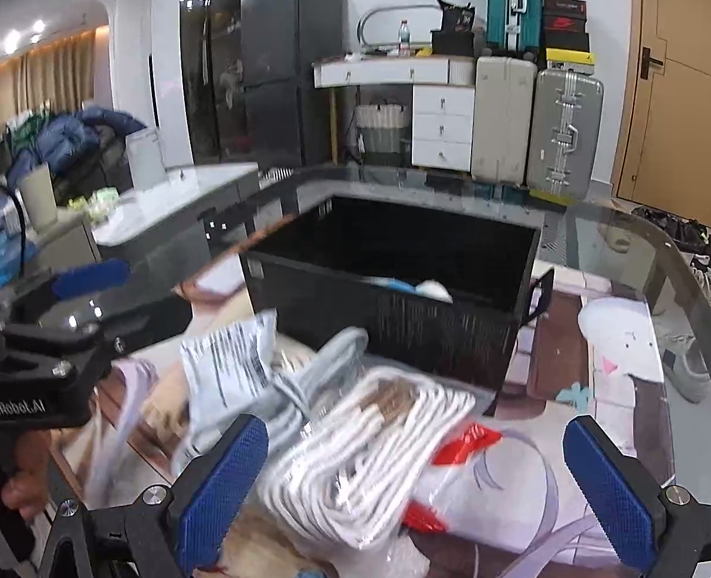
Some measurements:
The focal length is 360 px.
Question: How far back from the lens is pixel (556, 75) in m? Digits only.
Answer: 1.3

Question: Looking at this photo, what's the depth of pixel (368, 24) in m? Digits only.
Answer: 1.9

Question: Estimate how far from the lens pixel (323, 159) is. Give it in m. Digits only.
Answer: 2.4

Question: How far does pixel (623, 83) lie from the point of view of this shot in m? Digits only.
Answer: 1.4

Question: How far is pixel (307, 269) from where the picture was taken in m? Digits only.
Answer: 0.2

